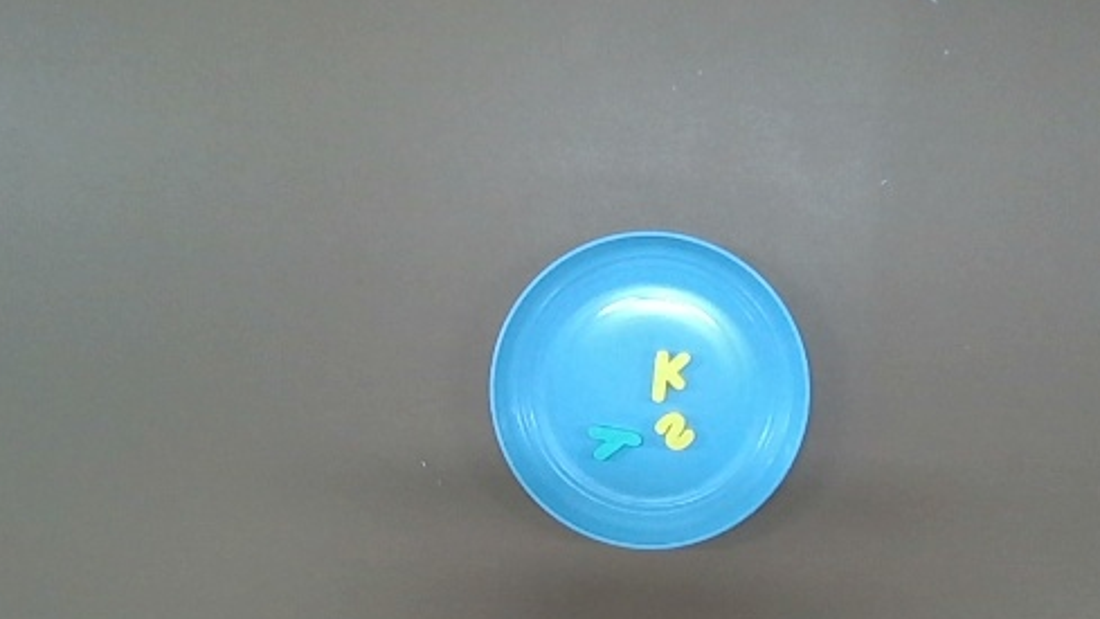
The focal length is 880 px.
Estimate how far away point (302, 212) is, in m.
0.558
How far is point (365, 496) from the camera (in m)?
0.582
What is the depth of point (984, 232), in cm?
54.2
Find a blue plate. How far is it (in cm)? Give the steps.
Pixel: (651, 359)
Endpoints: (491, 390), (808, 390)
Span in the image = 808 - 491 = 317 px
Actual span ≈ 19.7 cm
Distance from the camera = focal length * actual span / span in the image = 880 * 19.7 / 317 = 54.7 cm
